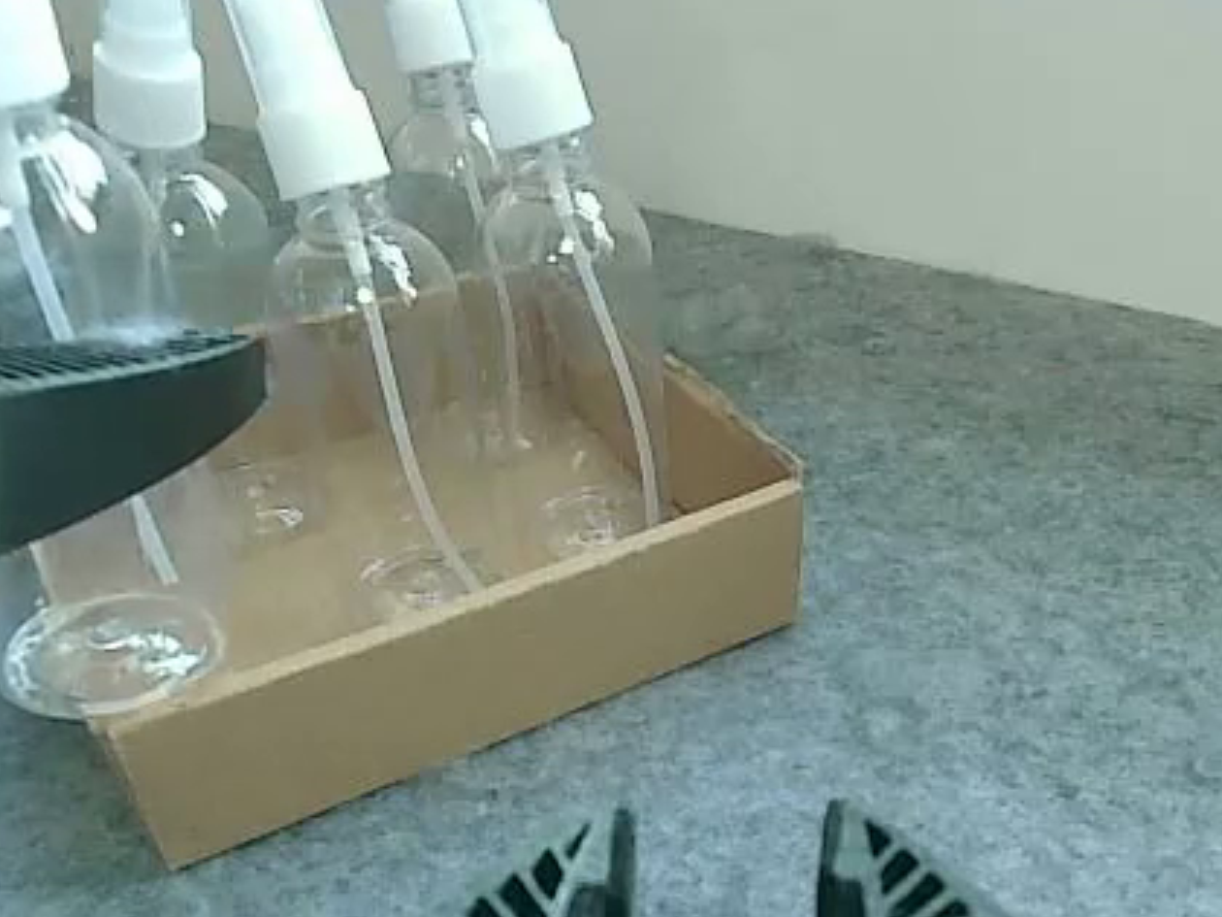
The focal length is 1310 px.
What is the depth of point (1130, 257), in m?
0.441
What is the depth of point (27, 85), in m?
0.179
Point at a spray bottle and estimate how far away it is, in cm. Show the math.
Position in the image: (353, 263)
Opposite edges: (269, 301), (446, 267)
Span in pixels = √((446 - 269)² + (301 - 267)²) = 180 px
Real span ≈ 3.8 cm
Depth = focal length · real span / span in pixels = 1310 · 3.8 / 180 = 27.7 cm
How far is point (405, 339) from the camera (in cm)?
27.8
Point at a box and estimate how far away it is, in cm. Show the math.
Position in the image: (286, 735)
Opposite edges: (137, 804), (791, 460)
Span in pixels = √((791 - 137)² + (804 - 460)²) = 739 px
Real span ≈ 15.4 cm
Depth = focal length · real span / span in pixels = 1310 · 15.4 / 739 = 27.3 cm
